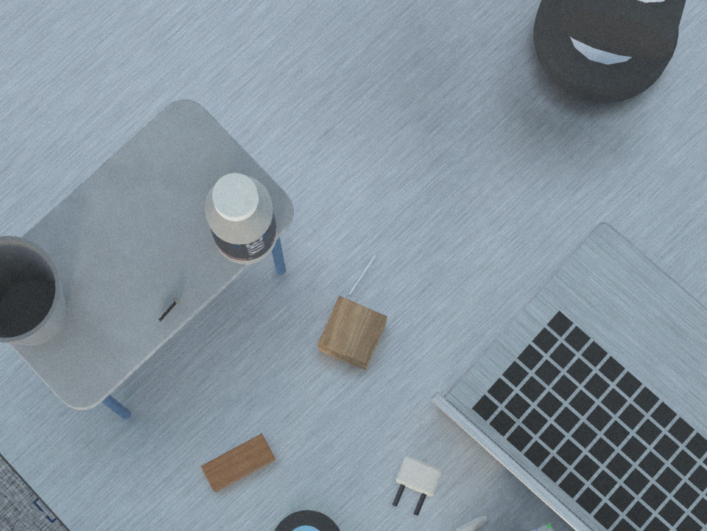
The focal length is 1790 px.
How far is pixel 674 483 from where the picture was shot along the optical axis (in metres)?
1.48

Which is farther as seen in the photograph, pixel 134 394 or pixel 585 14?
pixel 134 394

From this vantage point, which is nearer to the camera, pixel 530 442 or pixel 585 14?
pixel 585 14

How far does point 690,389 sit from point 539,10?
0.34 m

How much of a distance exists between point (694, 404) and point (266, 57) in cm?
47.1

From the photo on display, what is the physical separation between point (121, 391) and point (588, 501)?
39.9cm

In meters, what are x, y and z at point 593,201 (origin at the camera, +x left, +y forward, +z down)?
(-0.205, 1.530, -0.055)

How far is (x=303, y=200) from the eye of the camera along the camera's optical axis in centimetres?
152.9

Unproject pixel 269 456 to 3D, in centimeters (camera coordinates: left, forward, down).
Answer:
(6.9, 146.4, 15.6)

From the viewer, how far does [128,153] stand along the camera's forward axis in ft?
4.33

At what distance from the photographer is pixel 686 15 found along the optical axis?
5.118 feet

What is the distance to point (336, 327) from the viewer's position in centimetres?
146.6

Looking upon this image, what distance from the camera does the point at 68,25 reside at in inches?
61.27

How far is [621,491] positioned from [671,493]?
0.04 meters

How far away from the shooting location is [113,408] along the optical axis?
4.612 feet

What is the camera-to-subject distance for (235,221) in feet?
3.92
